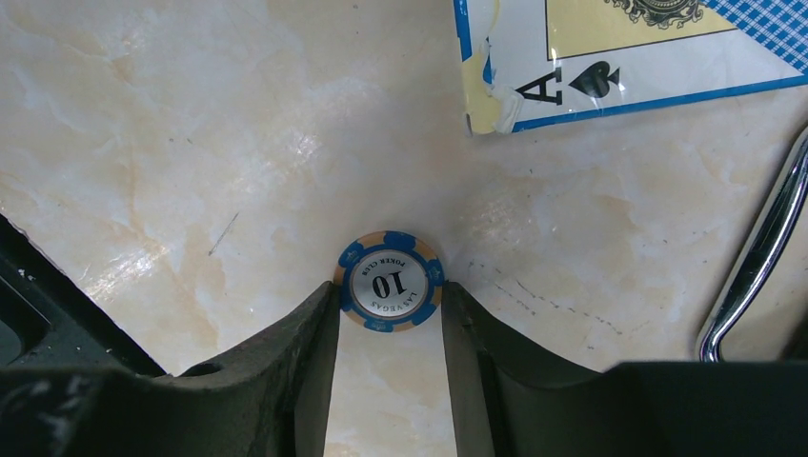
Question: How far apart are the jaw tips and the blue chip at (388, 275)? Reply in plain English.
Answer: Straight-line range from the fingertips to the blue chip at (388, 275): 0.6cm.

